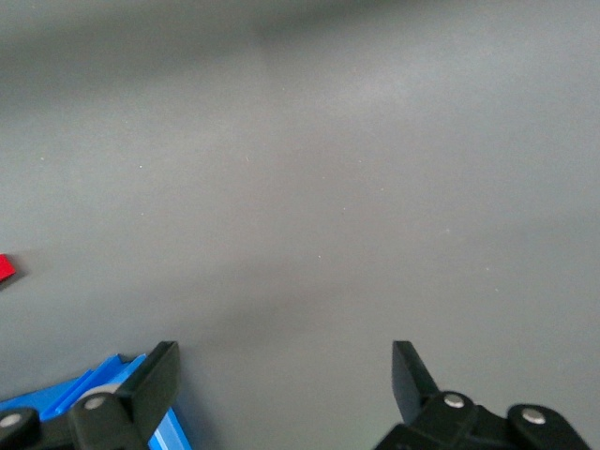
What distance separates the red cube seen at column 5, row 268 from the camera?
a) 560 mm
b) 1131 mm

a)

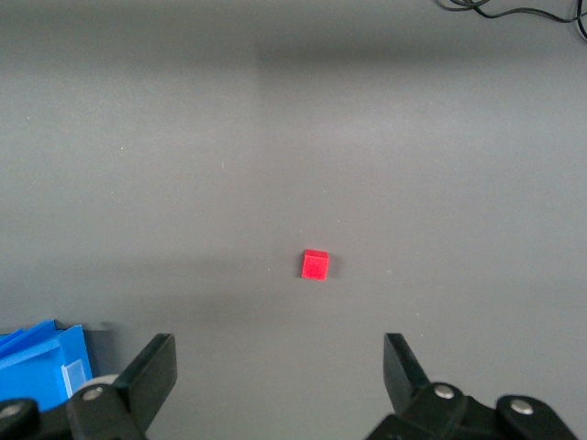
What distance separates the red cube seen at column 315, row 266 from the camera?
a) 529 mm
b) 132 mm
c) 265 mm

a)

